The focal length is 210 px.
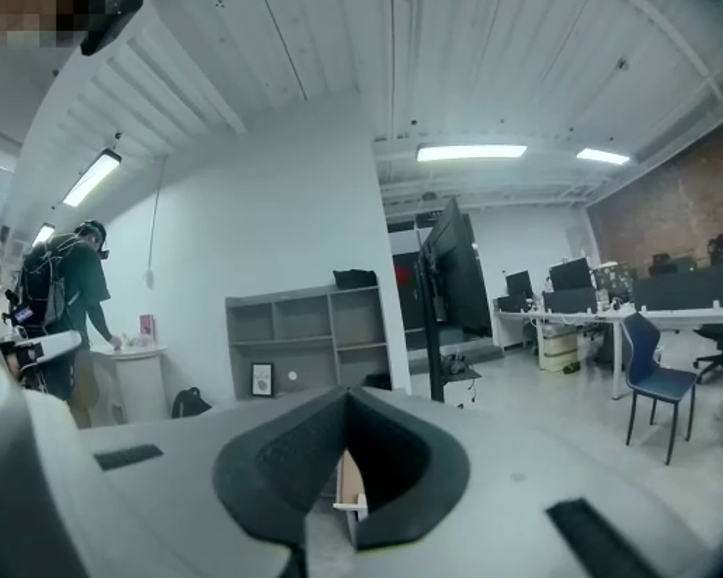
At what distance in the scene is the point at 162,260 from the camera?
1292 millimetres

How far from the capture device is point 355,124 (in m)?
1.250

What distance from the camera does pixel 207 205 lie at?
4.215 ft

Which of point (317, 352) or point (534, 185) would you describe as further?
point (534, 185)

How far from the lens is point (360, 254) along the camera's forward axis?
1.175 m

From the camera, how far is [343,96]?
128.7cm

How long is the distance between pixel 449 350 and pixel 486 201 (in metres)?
2.731

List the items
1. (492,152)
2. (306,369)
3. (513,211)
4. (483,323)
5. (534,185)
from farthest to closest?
1. (513,211)
2. (534,185)
3. (492,152)
4. (306,369)
5. (483,323)

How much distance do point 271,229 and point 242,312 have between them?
0.556 m

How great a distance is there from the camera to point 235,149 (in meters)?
1.314

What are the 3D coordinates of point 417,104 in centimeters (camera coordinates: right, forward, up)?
(54.1, 150.5, 167.6)

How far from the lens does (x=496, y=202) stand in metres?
3.260

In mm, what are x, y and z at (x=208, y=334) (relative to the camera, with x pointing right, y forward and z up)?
(-1028, 1206, -321)

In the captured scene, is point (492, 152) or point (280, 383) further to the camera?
point (492, 152)

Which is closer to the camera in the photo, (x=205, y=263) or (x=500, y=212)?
(x=205, y=263)

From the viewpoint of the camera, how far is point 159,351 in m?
0.955

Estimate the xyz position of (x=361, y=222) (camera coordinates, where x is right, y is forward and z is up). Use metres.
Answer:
(0.002, 1.188, 0.390)

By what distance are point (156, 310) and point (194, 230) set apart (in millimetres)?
741

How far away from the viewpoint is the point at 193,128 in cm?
125.9

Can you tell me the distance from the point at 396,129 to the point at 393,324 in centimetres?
195.3

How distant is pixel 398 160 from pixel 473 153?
929mm

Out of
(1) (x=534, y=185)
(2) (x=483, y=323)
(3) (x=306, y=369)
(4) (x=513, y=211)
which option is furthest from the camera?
(4) (x=513, y=211)

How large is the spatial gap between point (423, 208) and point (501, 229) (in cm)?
162.9
